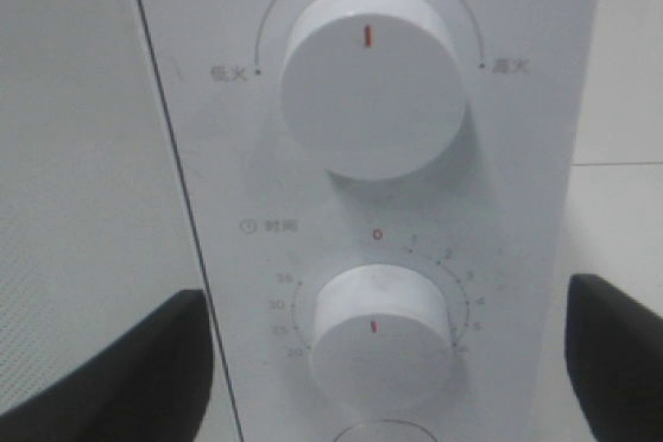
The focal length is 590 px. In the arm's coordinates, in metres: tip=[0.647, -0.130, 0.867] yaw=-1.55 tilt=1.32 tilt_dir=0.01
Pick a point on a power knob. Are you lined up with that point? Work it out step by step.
Power knob: pixel (370, 79)
Going straight down, the gripper lands: below the picture
Gap right in the picture ~ -0.005 m
Gap up in the picture ~ 0.021 m
Picture right, in the arm's axes = (cos(yaw), sin(yaw)) = (cos(-1.55), sin(-1.55)) = (0.021, -1.000)
Picture up, in the arm's axes = (-sin(yaw), cos(yaw)) = (1.000, 0.021)
Move = gap right * picture right + gap up * picture up = -0.005 * (0.021, -1.000) + 0.021 * (1.000, 0.021) = (0.021, 0.005) m
Goal = tip + move = (0.647, -0.130) + (0.021, 0.005) = (0.668, -0.125) m
Length of the move = sqrt(0.021**2 + 0.005**2) = 0.022 m
Lined up (within 0.02 m)? 0.022 >= 0.02, so no
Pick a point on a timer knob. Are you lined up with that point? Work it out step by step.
Timer knob: pixel (377, 335)
Going straight down, the gripper lands: below the picture
Gap right in the picture ~ 0.000 m
Gap up in the picture ~ 0.015 m
Picture right, in the arm's axes = (cos(yaw), sin(yaw)) = (cos(-1.55), sin(-1.55)) = (0.021, -1.000)
Picture up, in the arm's axes = (-sin(yaw), cos(yaw)) = (1.000, 0.021)
Move = gap right * picture right + gap up * picture up = 0.000 * (0.021, -1.000) + 0.015 * (1.000, 0.021) = (0.015, 0.000) m
Goal = tip + move = (0.647, -0.130) + (0.015, 0.000) = (0.662, -0.130) m
Length of the move = sqrt(0.015**2 + 0.000**2) = 0.015 m
Lined up (within 0.02 m)? 0.015 < 0.02, so yes
